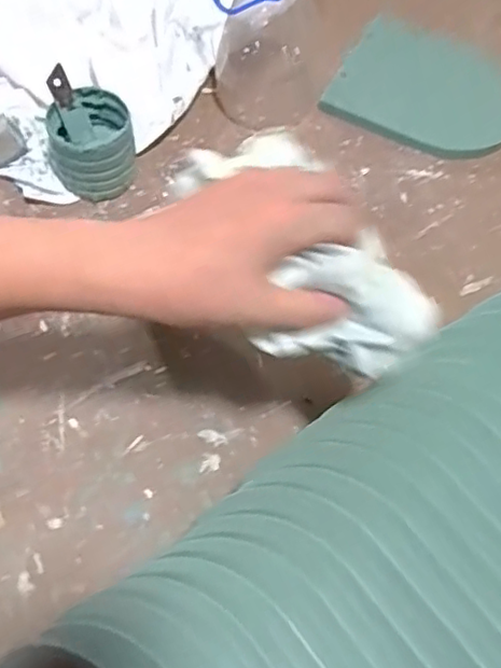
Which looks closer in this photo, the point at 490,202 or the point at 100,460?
the point at 100,460

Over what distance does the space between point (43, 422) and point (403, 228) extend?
33.1 centimetres

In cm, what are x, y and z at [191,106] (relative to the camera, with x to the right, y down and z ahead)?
(-5.4, -20.7, 59.0)

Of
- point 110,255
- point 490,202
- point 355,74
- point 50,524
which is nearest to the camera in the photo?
point 110,255

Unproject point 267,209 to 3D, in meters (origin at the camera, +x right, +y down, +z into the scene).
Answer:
(0.008, -0.059, 0.306)

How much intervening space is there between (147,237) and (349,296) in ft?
0.341

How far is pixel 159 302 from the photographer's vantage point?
0.303 m

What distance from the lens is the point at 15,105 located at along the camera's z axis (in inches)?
22.28

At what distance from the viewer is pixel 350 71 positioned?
2.048 feet

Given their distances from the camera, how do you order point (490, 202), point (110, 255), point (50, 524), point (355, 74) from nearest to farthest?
point (110, 255) → point (50, 524) → point (490, 202) → point (355, 74)

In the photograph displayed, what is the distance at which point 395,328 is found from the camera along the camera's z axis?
1.061ft

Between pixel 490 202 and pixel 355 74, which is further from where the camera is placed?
pixel 355 74

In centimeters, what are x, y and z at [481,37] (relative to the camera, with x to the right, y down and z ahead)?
(23.2, -29.8, 65.6)

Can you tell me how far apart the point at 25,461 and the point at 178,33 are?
0.413 metres

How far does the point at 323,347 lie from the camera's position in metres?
0.332

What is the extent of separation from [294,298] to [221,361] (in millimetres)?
168

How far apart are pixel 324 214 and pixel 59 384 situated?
0.250 metres

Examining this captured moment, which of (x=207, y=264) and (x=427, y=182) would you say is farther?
(x=427, y=182)

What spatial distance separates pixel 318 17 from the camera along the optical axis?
0.677m

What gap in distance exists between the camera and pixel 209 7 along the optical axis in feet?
2.094

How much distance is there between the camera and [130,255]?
0.962ft

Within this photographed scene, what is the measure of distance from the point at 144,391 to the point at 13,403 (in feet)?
0.308

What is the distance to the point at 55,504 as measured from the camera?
0.419 metres
